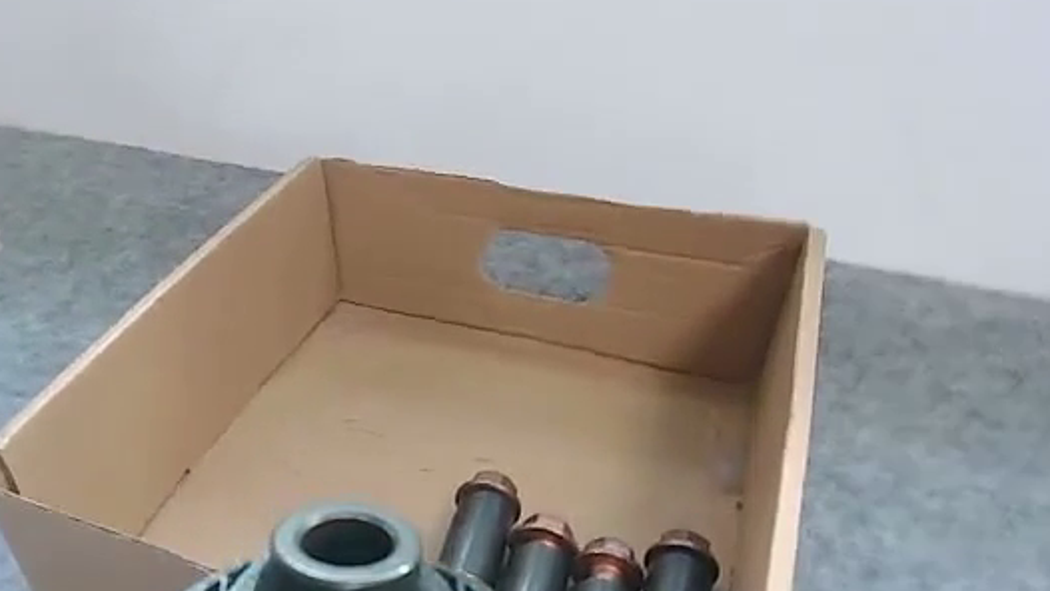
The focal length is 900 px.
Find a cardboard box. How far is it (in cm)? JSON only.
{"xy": [336, 352], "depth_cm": 37.2}
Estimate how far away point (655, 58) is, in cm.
38.4
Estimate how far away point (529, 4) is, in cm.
39.1
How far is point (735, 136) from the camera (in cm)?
39.1
